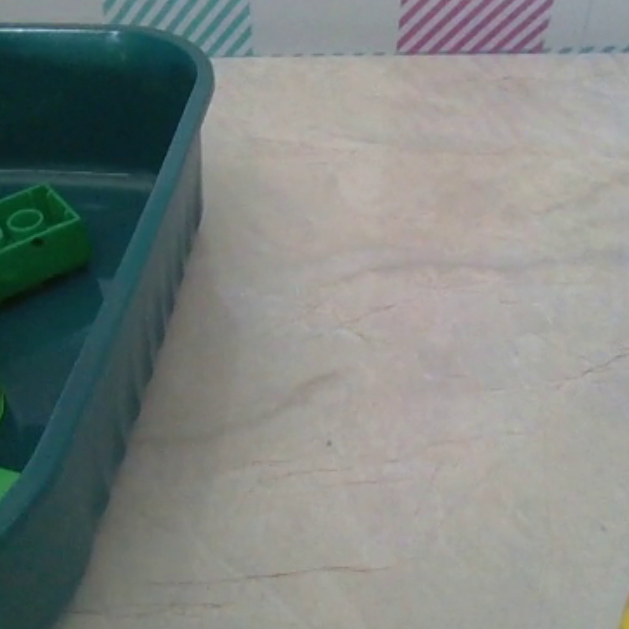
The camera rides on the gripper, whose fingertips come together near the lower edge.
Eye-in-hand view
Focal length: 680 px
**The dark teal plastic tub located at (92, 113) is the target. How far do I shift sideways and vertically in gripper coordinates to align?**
Left: 7.4 centimeters, up: 4.4 centimeters.

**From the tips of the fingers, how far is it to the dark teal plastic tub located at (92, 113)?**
Approx. 24.1 centimeters.

